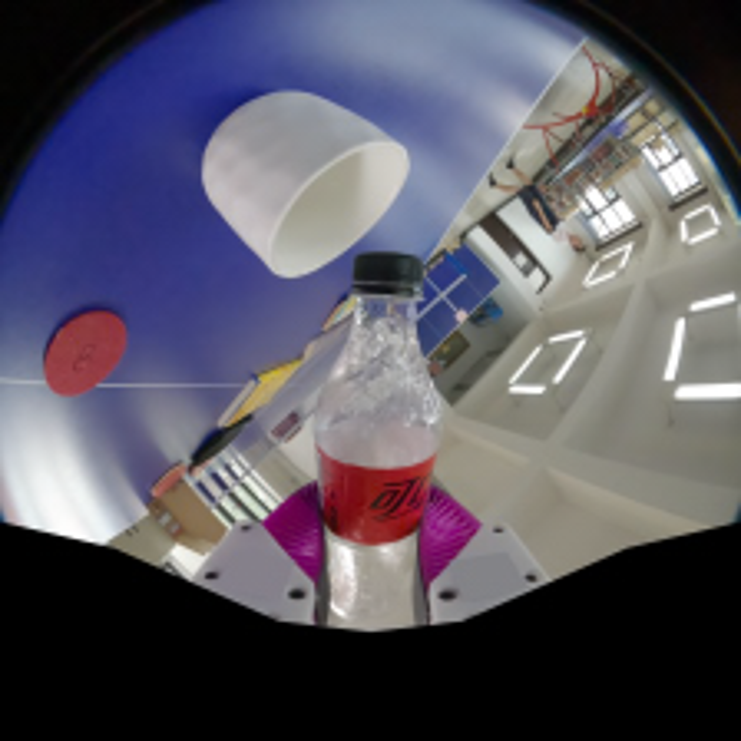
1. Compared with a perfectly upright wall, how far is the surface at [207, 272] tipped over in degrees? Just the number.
90
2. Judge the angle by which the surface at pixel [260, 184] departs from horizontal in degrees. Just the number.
86
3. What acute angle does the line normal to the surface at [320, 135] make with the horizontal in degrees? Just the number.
1
